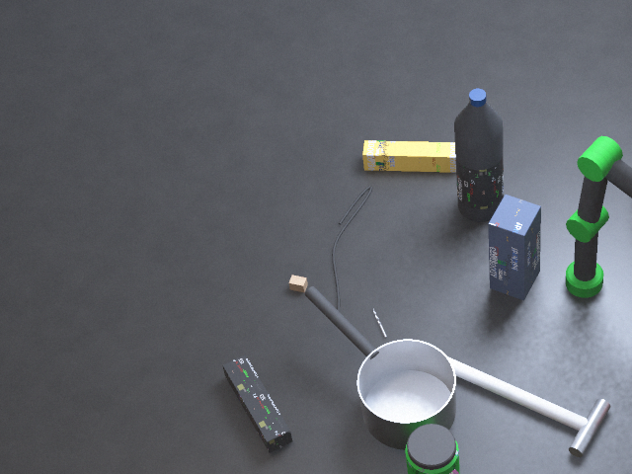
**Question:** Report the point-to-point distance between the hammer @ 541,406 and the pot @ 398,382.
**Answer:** Roughly 0.9 ft in a straight line.

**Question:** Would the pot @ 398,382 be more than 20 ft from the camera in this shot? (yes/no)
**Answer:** No

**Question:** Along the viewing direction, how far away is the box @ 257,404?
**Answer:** That's 9.4 ft.

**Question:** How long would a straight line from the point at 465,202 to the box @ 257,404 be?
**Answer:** Roughly 1.9 ft in a straight line.

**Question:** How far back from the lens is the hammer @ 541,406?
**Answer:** Depth: 9.2 ft.

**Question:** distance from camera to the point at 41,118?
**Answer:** 11.1 ft from the camera.

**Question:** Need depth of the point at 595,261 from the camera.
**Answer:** Estimated at 9.6 ft.

